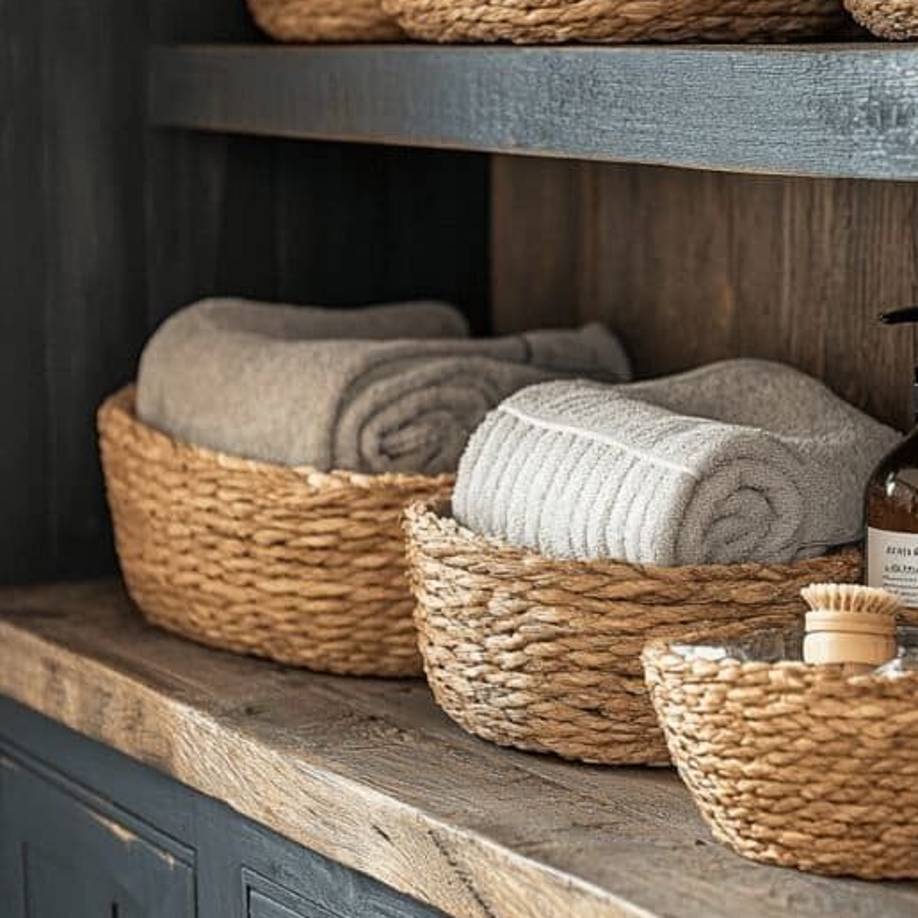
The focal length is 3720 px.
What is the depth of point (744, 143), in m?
1.735
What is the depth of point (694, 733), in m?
1.606
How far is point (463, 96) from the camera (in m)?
1.919
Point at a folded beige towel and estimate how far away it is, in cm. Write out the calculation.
Position in the image: (347, 383)
Endpoints: (139, 386), (627, 372)
Size in the image = sqrt((627 - 139)**2 + (386 - 372)**2) = 488 px
Actual size ~ 26.4 cm
Distance = focal length * actual size / size in the image = 3720 * 26.4 / 488 = 201.2 cm
